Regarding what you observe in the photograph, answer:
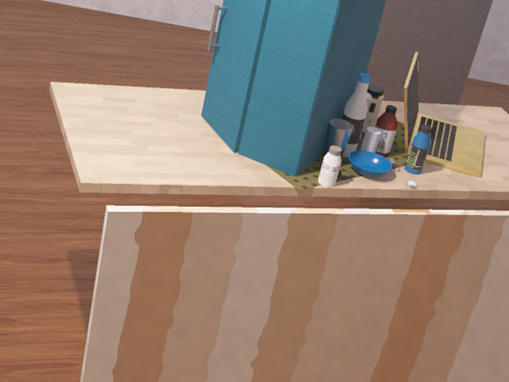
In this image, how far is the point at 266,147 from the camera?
2539 millimetres

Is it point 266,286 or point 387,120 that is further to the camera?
point 387,120

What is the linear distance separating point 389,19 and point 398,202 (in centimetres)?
84.0

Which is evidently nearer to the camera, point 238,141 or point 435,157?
point 238,141

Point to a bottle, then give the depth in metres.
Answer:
(356,112), 2.632 metres

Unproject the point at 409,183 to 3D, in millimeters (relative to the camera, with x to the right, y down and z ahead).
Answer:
(411, -20, 2620)

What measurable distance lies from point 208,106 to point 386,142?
1.631 feet

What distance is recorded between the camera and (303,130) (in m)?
2.475

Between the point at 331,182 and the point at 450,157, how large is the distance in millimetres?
460

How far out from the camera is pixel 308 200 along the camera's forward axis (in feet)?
14.286

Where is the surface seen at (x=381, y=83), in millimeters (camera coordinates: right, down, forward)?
(560, -476, 4372)

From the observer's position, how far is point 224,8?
255.0 centimetres

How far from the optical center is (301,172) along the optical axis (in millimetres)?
2563

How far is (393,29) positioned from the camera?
4247 mm

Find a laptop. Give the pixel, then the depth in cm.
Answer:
(445,134), 293.4 cm

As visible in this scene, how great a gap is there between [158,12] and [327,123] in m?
3.461

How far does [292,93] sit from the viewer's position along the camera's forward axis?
2450 mm

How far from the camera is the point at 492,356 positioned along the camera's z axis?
100.92 inches

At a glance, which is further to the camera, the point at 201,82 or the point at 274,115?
the point at 201,82
